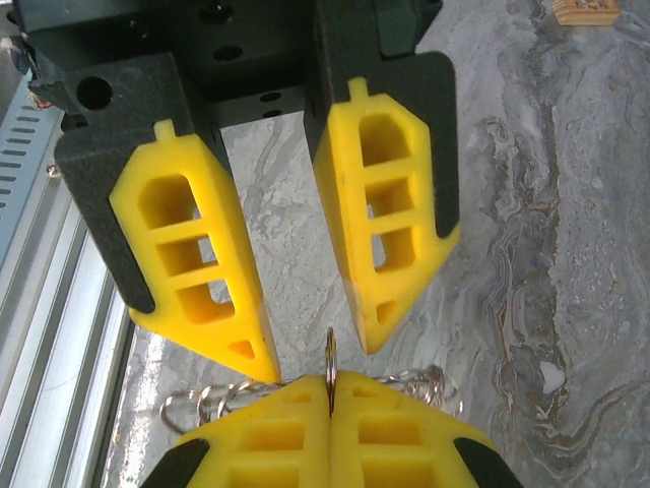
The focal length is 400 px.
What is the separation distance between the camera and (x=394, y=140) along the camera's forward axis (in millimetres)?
86

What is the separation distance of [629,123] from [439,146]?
1.327 ft

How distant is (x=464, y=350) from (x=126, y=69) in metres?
0.270

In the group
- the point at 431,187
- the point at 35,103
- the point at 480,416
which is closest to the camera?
the point at 431,187

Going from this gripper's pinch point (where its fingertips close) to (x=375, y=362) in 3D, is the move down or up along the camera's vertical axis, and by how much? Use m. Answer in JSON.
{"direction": "down", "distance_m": 0.045}

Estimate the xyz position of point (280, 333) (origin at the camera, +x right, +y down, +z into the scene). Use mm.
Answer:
(-31, 62, 273)

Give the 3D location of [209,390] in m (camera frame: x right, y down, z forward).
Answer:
(-0.075, 0.094, 0.252)

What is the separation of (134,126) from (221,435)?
2.28 inches

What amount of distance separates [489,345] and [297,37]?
0.261 m

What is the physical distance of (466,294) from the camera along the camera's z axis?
296mm

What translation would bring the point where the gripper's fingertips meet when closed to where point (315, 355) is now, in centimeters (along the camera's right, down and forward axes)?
(-0.9, 4.0, 17.6)

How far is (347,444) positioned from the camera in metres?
0.062

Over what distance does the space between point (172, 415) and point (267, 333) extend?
19.1 centimetres

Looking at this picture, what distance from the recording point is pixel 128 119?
74 mm

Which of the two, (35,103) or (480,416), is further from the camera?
(35,103)

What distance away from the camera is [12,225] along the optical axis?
0.283 metres

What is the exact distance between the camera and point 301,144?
33.0 centimetres

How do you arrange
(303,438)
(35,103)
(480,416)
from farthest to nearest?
(35,103), (480,416), (303,438)

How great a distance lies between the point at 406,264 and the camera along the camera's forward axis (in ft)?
0.306

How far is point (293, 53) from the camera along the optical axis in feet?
0.303

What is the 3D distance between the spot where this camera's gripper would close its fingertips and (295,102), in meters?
0.085

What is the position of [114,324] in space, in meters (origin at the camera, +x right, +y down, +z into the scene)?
(-0.143, 0.054, 0.266)

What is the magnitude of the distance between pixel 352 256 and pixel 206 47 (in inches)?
2.13

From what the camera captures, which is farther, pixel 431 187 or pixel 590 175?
pixel 590 175

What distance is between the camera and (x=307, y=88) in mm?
110

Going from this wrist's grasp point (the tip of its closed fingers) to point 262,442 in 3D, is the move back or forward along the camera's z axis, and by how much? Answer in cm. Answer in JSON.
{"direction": "back", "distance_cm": 2.1}

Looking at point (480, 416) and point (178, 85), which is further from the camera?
point (480, 416)
